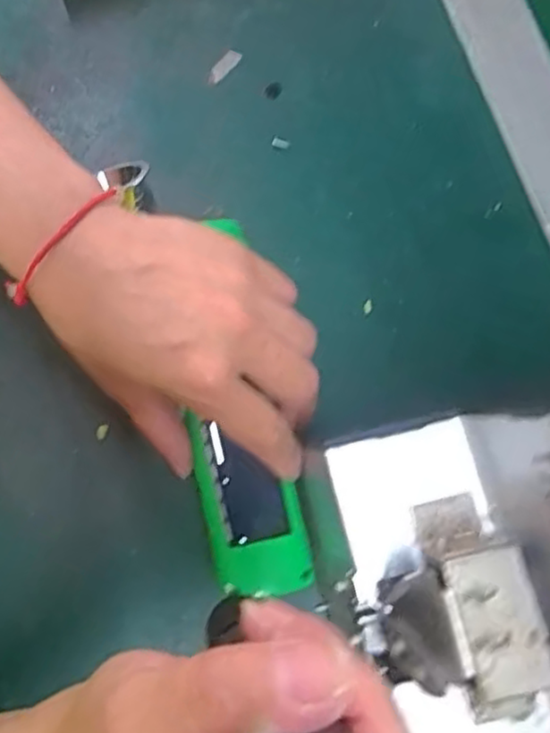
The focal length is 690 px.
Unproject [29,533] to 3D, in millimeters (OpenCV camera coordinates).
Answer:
(-118, 77, 317)

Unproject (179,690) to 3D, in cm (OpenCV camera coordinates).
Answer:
(-2.3, 7.0, 15.8)

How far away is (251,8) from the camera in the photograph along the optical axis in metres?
0.354

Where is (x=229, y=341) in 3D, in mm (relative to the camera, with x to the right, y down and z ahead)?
(-18, -10, 245)

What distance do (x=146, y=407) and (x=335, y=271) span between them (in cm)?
13.0

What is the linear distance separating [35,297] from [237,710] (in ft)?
0.516

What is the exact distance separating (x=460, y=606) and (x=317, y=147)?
8.85 inches

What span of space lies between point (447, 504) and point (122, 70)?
0.855 feet

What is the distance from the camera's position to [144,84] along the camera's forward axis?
0.345 m

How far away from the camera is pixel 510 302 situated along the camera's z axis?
356mm

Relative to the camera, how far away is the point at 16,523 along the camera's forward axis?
0.316 metres

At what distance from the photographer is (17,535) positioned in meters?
0.316

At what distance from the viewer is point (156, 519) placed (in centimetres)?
32.9

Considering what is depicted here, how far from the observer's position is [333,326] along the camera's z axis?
355 mm

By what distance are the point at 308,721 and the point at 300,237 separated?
24.6 centimetres

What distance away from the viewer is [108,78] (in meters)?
0.341

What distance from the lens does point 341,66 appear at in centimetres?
35.9

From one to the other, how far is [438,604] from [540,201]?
0.723 ft
